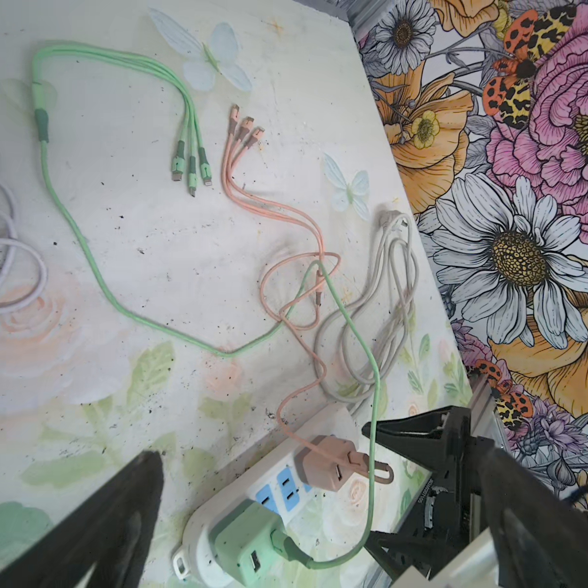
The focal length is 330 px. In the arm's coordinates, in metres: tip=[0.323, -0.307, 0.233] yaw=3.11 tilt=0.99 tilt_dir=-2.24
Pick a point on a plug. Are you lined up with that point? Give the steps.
Plug: at (245, 554)
Where the gripper would land if lowered straight down: (130, 415)
Gap right in the picture: about 0.064 m
Gap up in the picture: about -0.081 m
Picture right, in the arm's axes = (cos(yaw), sin(yaw)) = (cos(3.11), sin(3.11)) = (-1.000, 0.032)
Picture up, in the arm's axes = (-sin(yaw), cos(yaw)) = (-0.032, -1.000)
Move = gap right * picture right + gap up * picture up = 0.064 * (-1.000, 0.032) + (-0.081) * (-0.032, -1.000) = (-0.061, 0.083) m
Goal = tip + move = (0.323, -0.307) + (-0.061, 0.083) = (0.262, -0.224) m
Length of the move = sqrt((-0.061)^2 + 0.083^2) = 0.103 m
Lined up (within 0.02 m)? 0.103 >= 0.02, so no
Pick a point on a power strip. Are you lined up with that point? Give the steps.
Power strip: at (272, 482)
Where the gripper would land if lowered straight down: (130, 415)
Gap right in the picture: about 0.115 m
Gap up in the picture: about -0.058 m
Picture right, in the arm's axes = (cos(yaw), sin(yaw)) = (cos(3.11), sin(3.11)) = (-1.000, 0.032)
Picture up, in the arm's axes = (-sin(yaw), cos(yaw)) = (-0.032, -1.000)
Move = gap right * picture right + gap up * picture up = 0.115 * (-1.000, 0.032) + (-0.058) * (-0.032, -1.000) = (-0.113, 0.062) m
Goal = tip + move = (0.323, -0.307) + (-0.113, 0.062) = (0.210, -0.245) m
Length of the move = sqrt((-0.113)^2 + 0.062^2) = 0.129 m
Lined up (within 0.02 m)? 0.129 >= 0.02, so no
